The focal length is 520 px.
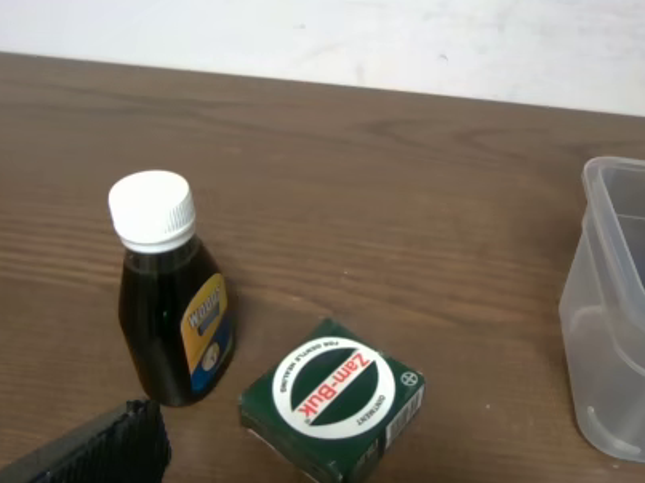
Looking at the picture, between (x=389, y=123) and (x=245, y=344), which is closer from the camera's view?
(x=245, y=344)

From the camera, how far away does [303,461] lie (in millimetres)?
226

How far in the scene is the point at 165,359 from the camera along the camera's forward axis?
9.51 inches

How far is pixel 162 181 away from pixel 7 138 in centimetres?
33.7

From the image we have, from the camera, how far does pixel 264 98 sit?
0.560m

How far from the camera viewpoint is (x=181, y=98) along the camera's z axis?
1.823ft

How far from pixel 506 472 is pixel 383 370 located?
74 mm

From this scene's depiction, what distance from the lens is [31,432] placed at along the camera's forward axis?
258 mm

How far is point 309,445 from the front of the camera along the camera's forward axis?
0.220 m

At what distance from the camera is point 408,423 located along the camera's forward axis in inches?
10.00

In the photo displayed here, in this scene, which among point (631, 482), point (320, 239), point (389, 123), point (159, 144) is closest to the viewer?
point (631, 482)

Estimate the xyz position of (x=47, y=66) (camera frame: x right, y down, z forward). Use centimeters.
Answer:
(-29.7, -19.2, 61.6)

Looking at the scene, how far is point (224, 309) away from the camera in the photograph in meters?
0.264

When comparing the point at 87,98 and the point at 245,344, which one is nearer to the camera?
the point at 245,344

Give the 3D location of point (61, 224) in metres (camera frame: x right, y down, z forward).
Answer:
(-0.176, -0.012, 0.383)

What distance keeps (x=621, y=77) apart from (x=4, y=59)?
676mm

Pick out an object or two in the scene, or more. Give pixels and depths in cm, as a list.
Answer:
- green Zam-Buk box (335, 400): 23.5 cm
- dark bottle (172, 312): 22.9 cm

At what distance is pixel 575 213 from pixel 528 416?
20.5 centimetres
